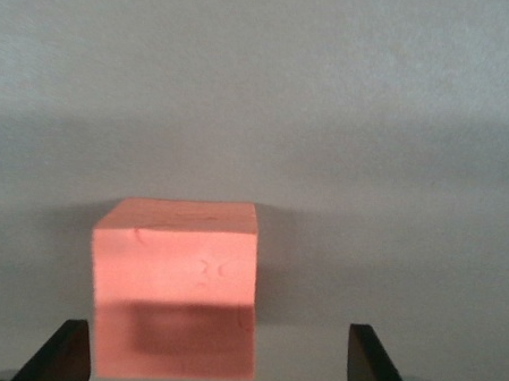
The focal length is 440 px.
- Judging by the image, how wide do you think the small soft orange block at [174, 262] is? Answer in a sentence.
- The small soft orange block at [174, 262] is roughly 5.8cm across.
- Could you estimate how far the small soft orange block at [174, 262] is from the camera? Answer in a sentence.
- Seen from the camera, the small soft orange block at [174, 262] lies at a depth of 15.8cm.
